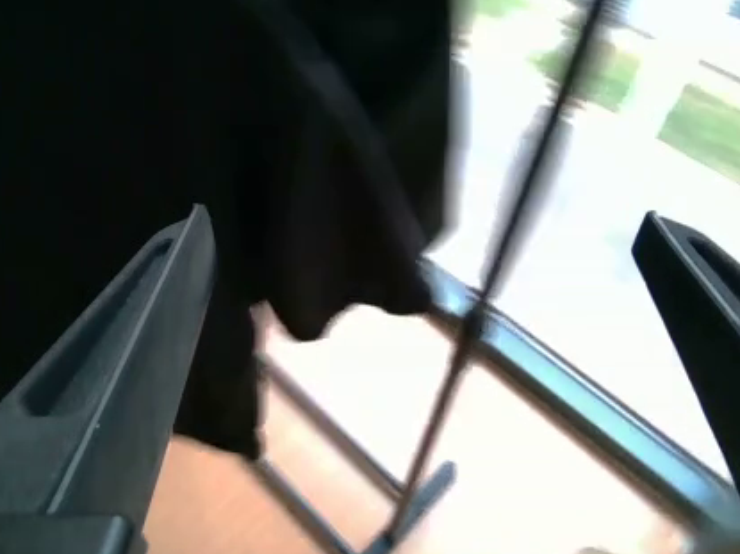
Operator: Would you say the point at (539, 440) or the point at (423, 191) is farther from the camera?
Robot: The point at (539, 440).
Operator: How far into the scene is the point at (707, 367), counting from the camera? Measure in m.
Robot: 0.11 m.
Operator: How far is the point at (676, 442) from me, looking through this camera? Measure in m.
Robot: 1.26 m.
Operator: Q: distance between the point at (676, 442) and the point at (571, 488)? Measure in m.
Robot: 0.26 m.
Operator: Distance of the point at (571, 488) from camera < 3 m? Answer yes or no.
Robot: Yes.
Operator: Guess how far the point at (525, 485) is from the lens. Measure in m.
Robot: 1.23 m.
